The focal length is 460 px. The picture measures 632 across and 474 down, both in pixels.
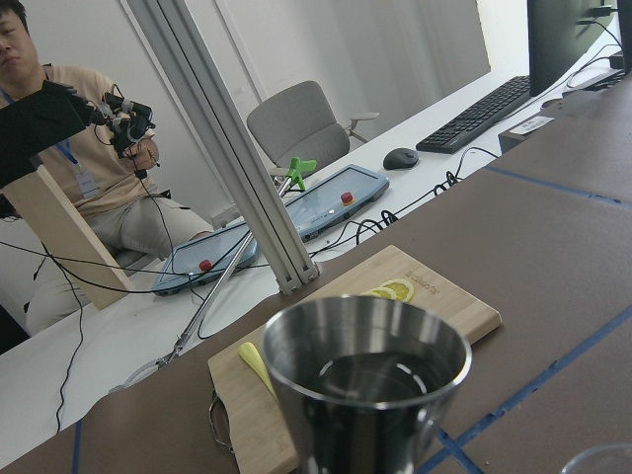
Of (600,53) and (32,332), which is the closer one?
(600,53)

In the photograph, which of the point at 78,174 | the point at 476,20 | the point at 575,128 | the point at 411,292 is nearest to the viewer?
the point at 411,292

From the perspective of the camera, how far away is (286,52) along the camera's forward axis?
2590 millimetres

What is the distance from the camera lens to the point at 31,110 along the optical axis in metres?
1.06

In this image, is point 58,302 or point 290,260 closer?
point 290,260

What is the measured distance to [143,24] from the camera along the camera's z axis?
0.55 m

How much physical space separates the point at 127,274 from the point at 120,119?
0.48 m

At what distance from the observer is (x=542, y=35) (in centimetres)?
87.7

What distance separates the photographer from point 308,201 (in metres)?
1.23

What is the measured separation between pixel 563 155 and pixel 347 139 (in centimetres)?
163.4

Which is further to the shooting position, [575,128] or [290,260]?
[575,128]

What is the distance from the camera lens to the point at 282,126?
2.22 m

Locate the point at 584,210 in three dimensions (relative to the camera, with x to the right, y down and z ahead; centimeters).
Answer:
(36.7, -4.0, 62.9)

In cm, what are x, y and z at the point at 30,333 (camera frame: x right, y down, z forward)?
(-85.5, 28.0, 136.8)

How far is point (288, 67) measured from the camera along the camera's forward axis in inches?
103.15

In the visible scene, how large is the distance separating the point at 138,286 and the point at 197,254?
0.698ft

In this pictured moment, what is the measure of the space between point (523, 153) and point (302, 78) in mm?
2054

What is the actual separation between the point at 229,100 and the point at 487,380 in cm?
46.1

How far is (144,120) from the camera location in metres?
1.21

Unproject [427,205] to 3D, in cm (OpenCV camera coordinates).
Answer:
(19.5, -5.9, 80.9)

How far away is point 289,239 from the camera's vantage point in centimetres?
71.0

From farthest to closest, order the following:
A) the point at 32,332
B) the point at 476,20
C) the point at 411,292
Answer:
the point at 476,20 > the point at 32,332 > the point at 411,292

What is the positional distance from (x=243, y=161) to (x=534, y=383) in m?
0.45
